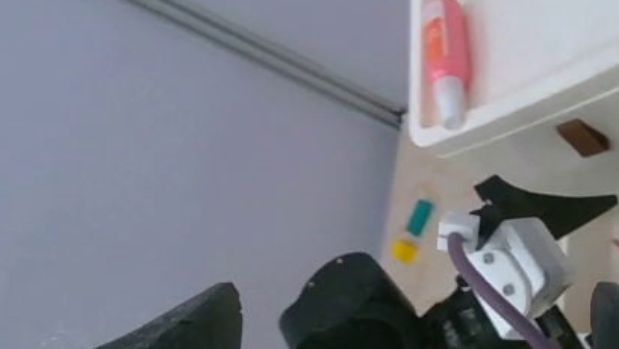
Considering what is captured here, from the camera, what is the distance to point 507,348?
14.55 inches

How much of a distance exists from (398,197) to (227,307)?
87.1cm

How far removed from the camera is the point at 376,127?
3.660 ft

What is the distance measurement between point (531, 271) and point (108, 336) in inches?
25.66

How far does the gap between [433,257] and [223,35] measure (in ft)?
1.47

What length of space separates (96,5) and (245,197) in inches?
12.60

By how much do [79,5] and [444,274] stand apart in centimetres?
59.3

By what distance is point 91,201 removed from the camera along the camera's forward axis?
86.9 centimetres

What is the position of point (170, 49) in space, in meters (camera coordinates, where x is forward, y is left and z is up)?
(0.975, 0.187, 0.175)

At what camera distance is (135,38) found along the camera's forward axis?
953 mm

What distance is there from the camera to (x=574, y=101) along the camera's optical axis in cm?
40.0

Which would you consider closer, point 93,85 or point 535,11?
point 535,11

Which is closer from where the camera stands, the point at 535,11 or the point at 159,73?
the point at 535,11

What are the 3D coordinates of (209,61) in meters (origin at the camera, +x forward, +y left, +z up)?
(0.999, 0.138, 0.163)

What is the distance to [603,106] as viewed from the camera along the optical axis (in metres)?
0.40

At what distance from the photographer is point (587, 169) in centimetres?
48.1

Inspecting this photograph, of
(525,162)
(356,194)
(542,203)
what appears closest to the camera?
(542,203)

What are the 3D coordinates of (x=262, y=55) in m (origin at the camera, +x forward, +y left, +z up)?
(1.025, 0.065, 0.179)

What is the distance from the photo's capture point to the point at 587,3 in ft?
1.34

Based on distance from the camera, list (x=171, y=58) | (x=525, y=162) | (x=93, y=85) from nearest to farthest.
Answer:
1. (x=525, y=162)
2. (x=93, y=85)
3. (x=171, y=58)

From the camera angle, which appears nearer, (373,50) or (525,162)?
(525,162)

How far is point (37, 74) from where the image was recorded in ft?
2.89

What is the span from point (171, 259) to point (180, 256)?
0.041 ft
